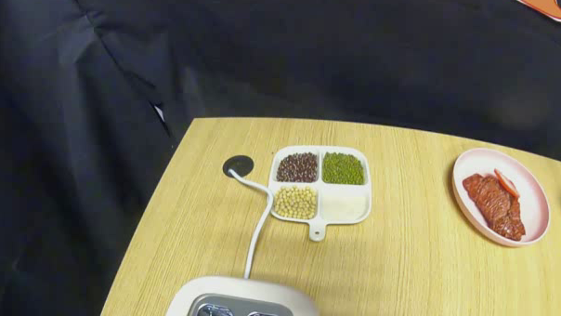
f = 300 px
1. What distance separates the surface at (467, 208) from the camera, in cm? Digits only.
41
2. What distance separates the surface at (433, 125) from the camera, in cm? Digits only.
66
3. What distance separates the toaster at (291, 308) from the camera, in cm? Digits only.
20
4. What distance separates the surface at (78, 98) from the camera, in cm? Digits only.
63
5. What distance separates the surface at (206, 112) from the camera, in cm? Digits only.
93
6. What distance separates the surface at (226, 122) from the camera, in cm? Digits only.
67
